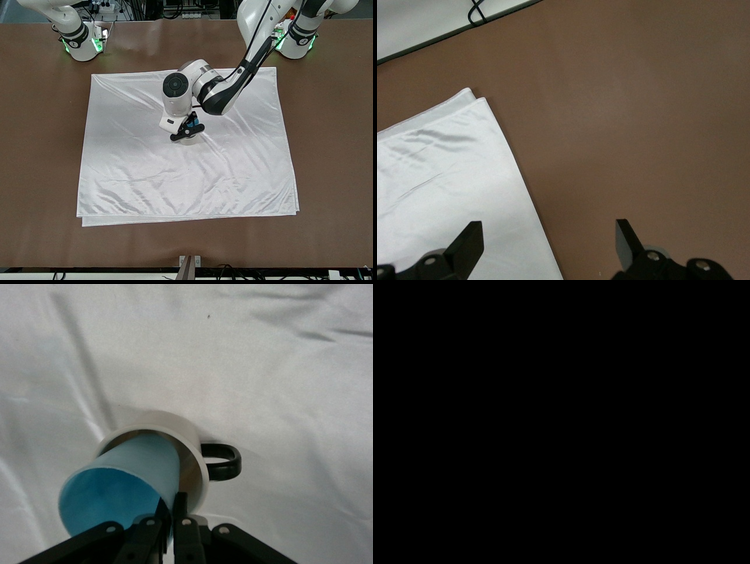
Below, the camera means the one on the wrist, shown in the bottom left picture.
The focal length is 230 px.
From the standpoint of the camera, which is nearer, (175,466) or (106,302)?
(175,466)

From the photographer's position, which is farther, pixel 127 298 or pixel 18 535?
pixel 18 535

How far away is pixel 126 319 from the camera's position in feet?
0.752

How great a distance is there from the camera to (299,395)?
24.0cm

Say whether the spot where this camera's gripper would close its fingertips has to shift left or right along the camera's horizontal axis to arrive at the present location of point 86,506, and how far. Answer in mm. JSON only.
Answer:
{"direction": "left", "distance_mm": 62}

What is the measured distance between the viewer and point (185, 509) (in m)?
0.138

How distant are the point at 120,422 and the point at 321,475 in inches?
9.33

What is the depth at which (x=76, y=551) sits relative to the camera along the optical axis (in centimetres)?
9.4

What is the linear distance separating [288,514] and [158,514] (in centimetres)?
20.4

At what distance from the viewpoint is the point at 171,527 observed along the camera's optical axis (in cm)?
13.9

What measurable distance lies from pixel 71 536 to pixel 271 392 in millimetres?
218

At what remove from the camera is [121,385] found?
0.800 feet

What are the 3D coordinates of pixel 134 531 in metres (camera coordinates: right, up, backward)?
(-0.026, -0.051, -0.109)

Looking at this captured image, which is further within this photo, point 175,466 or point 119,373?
point 119,373

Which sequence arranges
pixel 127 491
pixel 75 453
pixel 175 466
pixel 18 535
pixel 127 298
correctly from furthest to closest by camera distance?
pixel 18 535 > pixel 75 453 > pixel 127 298 > pixel 127 491 > pixel 175 466

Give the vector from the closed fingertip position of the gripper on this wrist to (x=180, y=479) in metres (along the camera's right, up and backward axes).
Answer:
(0.003, 0.008, -0.066)

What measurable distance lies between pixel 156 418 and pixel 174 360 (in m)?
0.064

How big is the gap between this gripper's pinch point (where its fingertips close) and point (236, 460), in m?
0.084

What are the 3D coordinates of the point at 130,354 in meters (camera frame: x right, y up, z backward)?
(-0.061, 0.076, -0.237)

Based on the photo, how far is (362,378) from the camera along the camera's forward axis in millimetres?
235

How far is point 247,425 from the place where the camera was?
0.249 m

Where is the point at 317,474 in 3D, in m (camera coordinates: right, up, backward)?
(0.149, -0.055, -0.258)

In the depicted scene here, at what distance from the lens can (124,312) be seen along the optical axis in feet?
0.748

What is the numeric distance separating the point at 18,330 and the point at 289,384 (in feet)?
0.953

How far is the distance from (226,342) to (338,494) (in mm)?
219

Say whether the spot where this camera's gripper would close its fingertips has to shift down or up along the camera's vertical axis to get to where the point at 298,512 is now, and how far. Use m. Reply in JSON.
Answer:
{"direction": "down", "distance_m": 0.041}

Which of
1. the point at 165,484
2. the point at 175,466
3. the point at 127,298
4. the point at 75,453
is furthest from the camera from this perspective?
the point at 75,453
